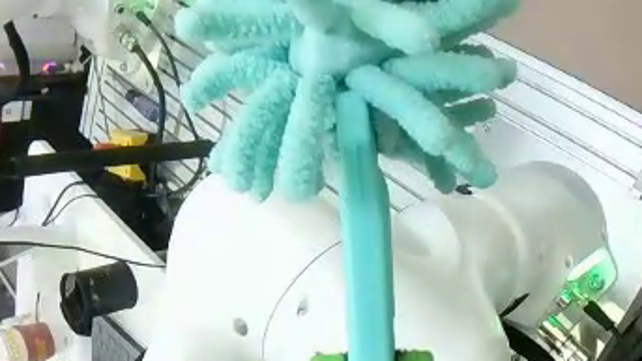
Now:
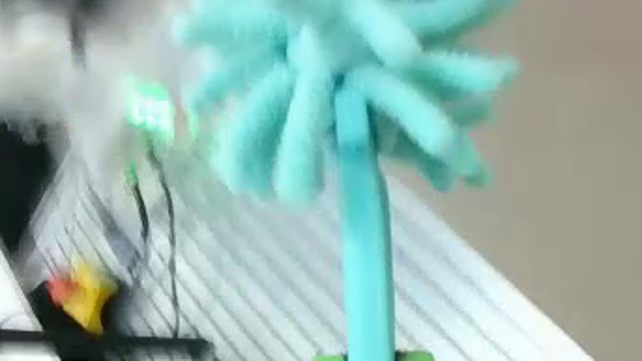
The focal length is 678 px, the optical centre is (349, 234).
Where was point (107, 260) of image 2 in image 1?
[135, 120]
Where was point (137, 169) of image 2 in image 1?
[133, 31]
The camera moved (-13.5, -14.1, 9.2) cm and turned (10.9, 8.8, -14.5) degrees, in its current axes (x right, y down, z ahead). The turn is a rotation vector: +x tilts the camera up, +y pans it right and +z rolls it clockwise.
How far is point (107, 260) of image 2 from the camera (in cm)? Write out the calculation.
In image 1: (135, 120)
Lens distortion: too large to triangulate
Depth ≈ 100.7 cm
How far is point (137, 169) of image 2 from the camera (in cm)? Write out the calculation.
In image 1: (133, 31)
Lens distortion: too large to triangulate
Depth ≈ 94.1 cm
